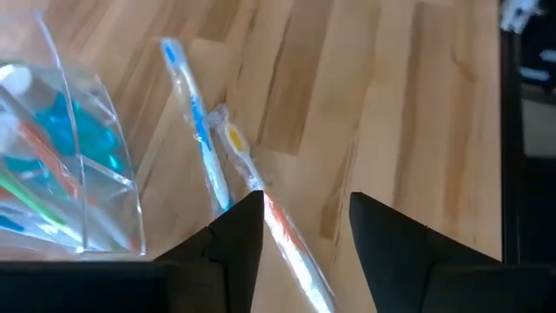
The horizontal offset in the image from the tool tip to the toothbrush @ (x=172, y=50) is 11.9 cm left.
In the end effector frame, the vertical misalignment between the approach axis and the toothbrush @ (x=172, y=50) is 6.2 cm up.
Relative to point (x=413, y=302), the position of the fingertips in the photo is higher.
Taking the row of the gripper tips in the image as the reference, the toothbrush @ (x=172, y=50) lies above it.
